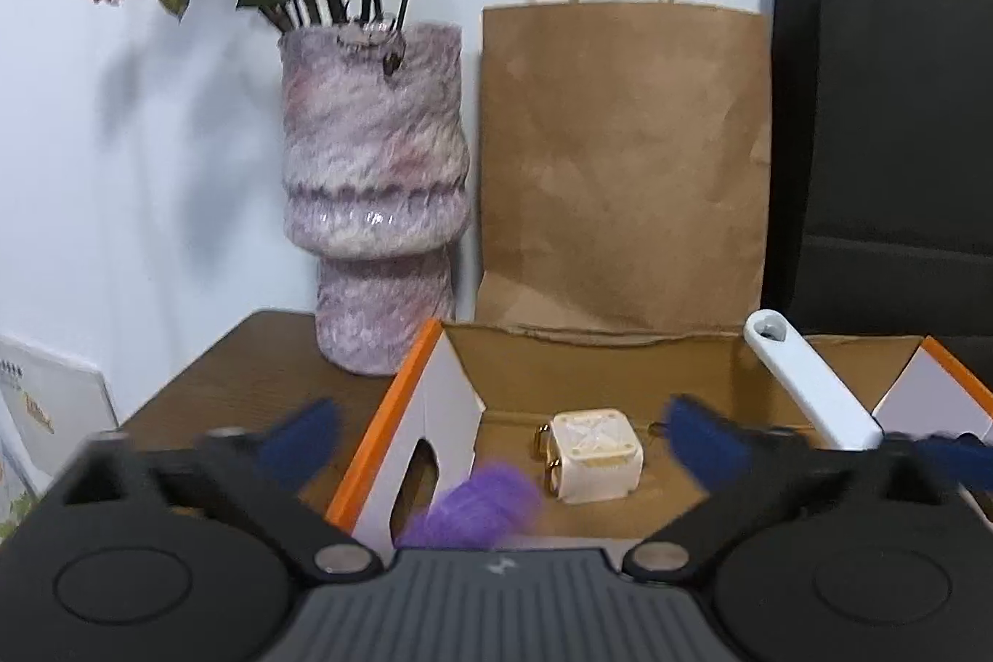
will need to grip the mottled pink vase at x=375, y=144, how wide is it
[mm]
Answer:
Around 122 millimeters
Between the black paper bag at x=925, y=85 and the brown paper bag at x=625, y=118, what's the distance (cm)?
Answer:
Around 21.2 centimeters
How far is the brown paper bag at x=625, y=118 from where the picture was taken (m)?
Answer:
Around 0.345 meters
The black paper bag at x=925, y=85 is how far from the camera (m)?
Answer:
Around 0.259 meters
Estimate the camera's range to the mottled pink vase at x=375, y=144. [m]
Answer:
Around 0.312 meters
